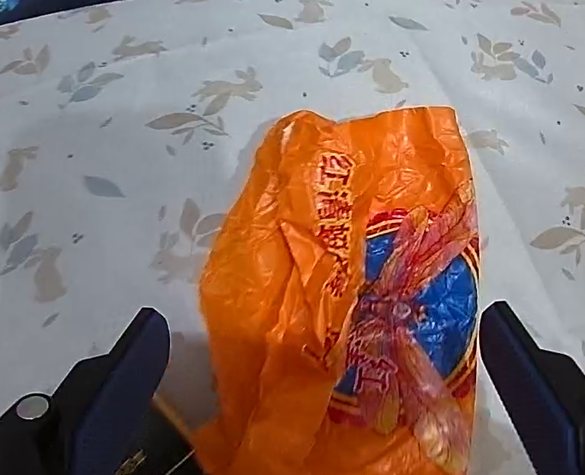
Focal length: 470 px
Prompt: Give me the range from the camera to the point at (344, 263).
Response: 14.3 cm

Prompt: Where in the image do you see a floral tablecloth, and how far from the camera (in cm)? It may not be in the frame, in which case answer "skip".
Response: (75, 142), 18.6 cm

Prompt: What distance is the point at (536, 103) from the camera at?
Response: 19.0 cm

